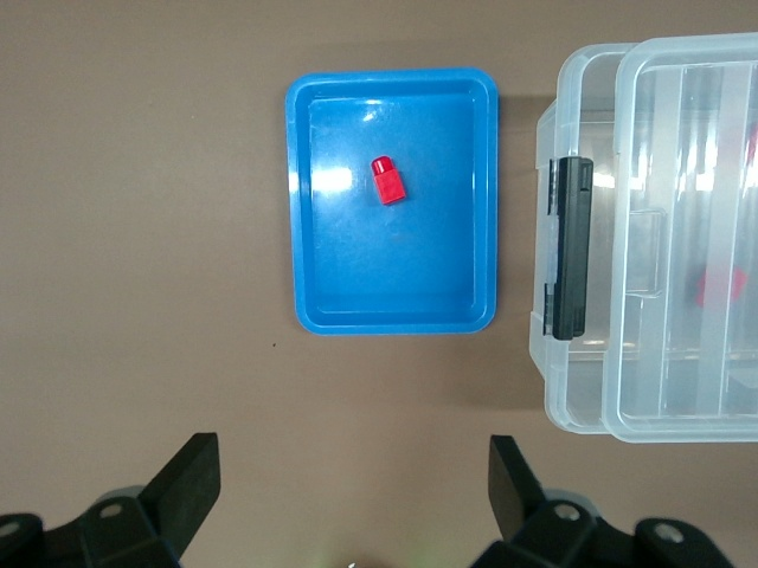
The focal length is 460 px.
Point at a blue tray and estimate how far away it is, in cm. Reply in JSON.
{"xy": [308, 238], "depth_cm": 61.5}
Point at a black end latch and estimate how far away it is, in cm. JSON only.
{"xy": [570, 250], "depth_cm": 43.8}
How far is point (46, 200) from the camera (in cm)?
62.2
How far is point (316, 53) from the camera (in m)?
0.58
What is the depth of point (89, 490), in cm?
69.1
